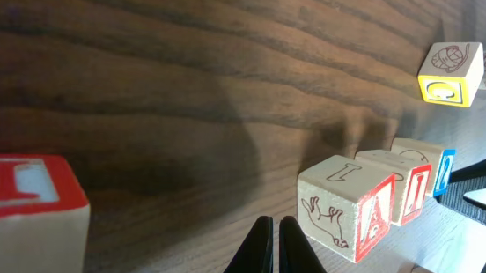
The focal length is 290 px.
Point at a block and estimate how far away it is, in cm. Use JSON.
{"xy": [345, 188], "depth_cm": 11.1}
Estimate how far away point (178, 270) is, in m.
0.09
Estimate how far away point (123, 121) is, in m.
0.07
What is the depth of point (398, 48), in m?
0.17
